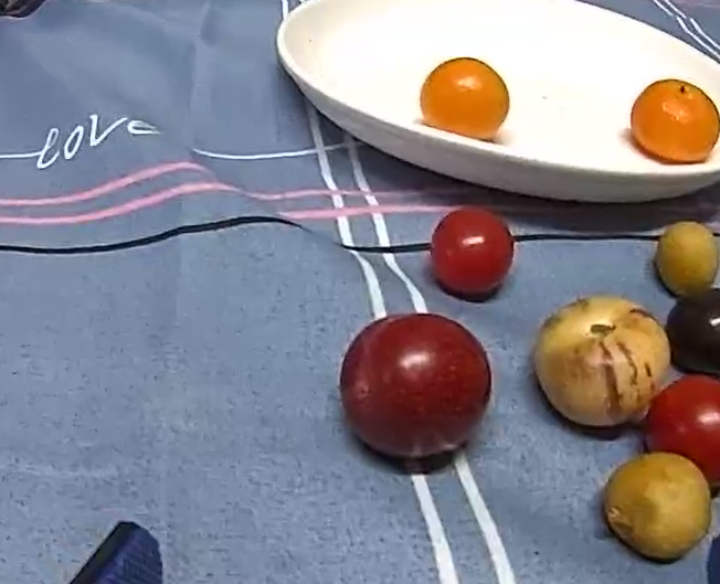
Pick the farther one: the spot at pixel column 456, row 179 or the spot at pixel column 392, row 309. Answer in JSON. -> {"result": "spot at pixel column 456, row 179"}
So how far away from us is the spot at pixel column 172, row 499 in this picture (mm)? Answer in JSON. -> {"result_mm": 161}
Distance of the spot at pixel column 366, row 517 from the lens (mm)? Answer in JSON. -> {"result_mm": 160}
please estimate depth for the spot at pixel column 671, row 285
I need it in mm. Answer in JSON. -> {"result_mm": 234}
distance camera the spot at pixel column 459, row 250
I need it in mm. Answer in JSON. -> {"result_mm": 219}
Compute the depth of the spot at pixel column 491, row 315 in camera coordinates. I need it in mm. Answer in JSON. -> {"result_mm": 222}
